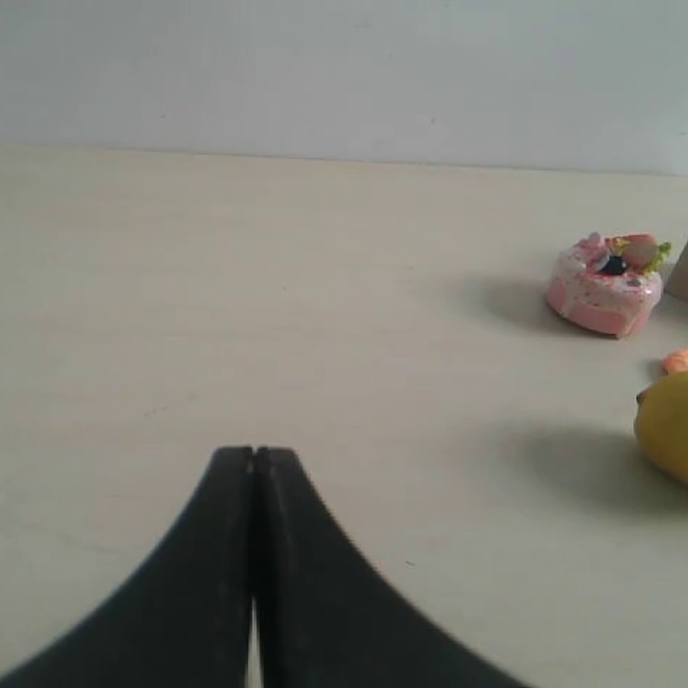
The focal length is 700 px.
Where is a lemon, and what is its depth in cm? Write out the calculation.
Pixel: (678, 429)
Edges: (674, 374), (674, 476)
Size in the image = 476 − 374 = 102 px
True size ≈ 4.6 cm
Depth = focal length × true size / size in the image = 700 × 4.6 / 102 = 31.6 cm
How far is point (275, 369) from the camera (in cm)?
38.1
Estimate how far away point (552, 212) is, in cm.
57.8
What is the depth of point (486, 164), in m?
0.661
